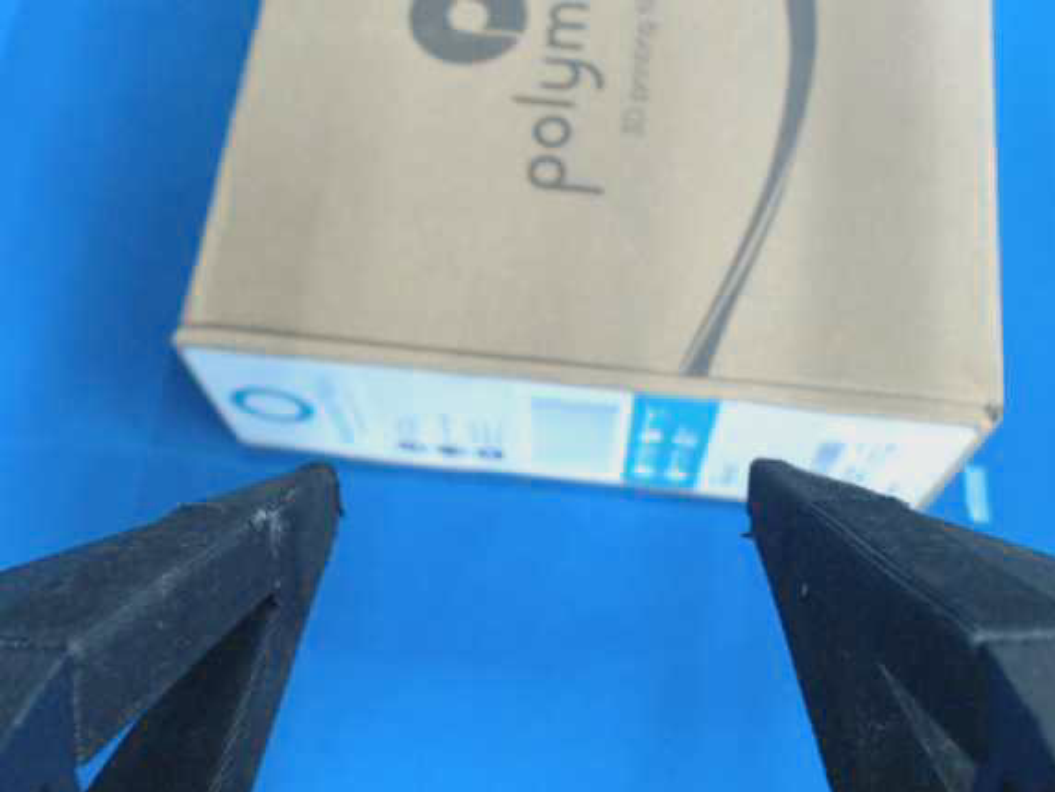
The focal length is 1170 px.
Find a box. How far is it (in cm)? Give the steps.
Location: (609, 242)
Endpoints: (200, 252), (998, 252)
Apparent size = 998 - 200 = 798 px
Real size ≈ 19.9 cm
Distance = focal length * real size / apparent size = 1170 * 19.9 / 798 = 29.2 cm
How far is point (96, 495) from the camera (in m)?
0.340
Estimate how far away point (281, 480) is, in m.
0.160
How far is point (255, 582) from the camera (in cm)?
14.6
